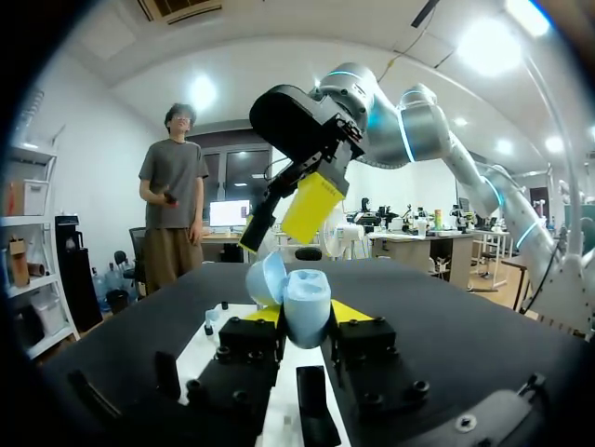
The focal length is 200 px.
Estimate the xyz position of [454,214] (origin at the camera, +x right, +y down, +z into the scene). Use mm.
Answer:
(1331, -117, 1392)

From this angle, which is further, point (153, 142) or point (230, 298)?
point (153, 142)

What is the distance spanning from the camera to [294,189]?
0.231 m

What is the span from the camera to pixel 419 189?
2.743 metres

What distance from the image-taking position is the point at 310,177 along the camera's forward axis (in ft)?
0.381

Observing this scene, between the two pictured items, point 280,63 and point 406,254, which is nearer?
point 406,254

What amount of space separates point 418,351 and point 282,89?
31.2 cm

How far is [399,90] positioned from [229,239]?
271.5 centimetres

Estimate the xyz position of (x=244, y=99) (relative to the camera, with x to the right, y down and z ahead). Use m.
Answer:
(-0.824, -1.727, 2.130)

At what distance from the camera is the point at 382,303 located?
1.019 ft

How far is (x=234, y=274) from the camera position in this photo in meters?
0.521

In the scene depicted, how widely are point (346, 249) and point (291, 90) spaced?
112.7cm

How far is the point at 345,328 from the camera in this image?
0.259 feet

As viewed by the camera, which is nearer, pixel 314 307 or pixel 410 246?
pixel 314 307

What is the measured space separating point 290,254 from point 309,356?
2.151 meters

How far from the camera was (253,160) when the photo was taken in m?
2.834

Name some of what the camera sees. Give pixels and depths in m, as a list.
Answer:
- earbud case (307, 312): 0.091 m

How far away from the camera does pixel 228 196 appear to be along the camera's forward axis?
2.823 meters
